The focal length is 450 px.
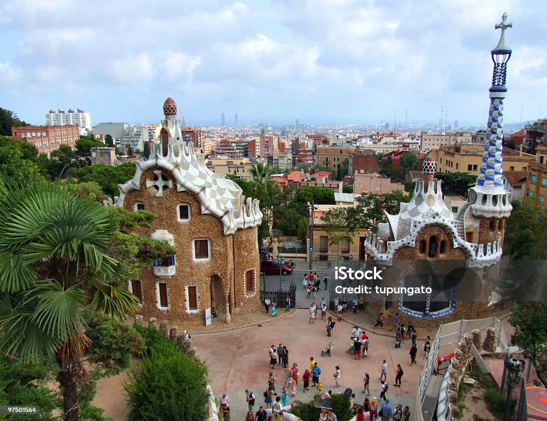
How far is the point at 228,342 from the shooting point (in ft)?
77.4

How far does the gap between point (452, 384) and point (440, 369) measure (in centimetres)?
293

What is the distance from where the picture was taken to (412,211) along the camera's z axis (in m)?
24.2

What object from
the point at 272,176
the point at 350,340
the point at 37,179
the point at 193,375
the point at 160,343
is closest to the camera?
the point at 37,179

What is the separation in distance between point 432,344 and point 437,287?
4657 millimetres

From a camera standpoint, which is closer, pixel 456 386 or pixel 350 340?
pixel 456 386

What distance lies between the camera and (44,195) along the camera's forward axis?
32.7ft

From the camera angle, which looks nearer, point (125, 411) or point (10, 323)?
point (10, 323)

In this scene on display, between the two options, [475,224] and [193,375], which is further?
[475,224]

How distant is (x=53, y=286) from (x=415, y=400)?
48.6 ft

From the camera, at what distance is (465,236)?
2459cm

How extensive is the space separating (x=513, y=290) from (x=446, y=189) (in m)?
37.7

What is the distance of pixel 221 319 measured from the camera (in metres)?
25.8

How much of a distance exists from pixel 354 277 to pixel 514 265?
931 centimetres

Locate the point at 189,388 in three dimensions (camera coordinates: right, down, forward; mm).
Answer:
(-2838, 6010, 15125)

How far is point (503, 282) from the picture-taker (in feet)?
85.7

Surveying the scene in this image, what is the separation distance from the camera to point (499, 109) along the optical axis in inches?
942

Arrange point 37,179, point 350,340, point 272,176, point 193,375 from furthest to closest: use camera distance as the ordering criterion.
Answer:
1. point 272,176
2. point 350,340
3. point 193,375
4. point 37,179

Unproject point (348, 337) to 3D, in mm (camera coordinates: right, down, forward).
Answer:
(3981, 6807, 23953)

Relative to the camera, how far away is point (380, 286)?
80.6ft

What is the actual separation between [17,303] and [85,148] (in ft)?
246

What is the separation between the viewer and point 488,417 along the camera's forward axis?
53.3ft

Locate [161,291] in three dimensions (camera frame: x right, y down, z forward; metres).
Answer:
(-6.32, 4.58, 25.20)
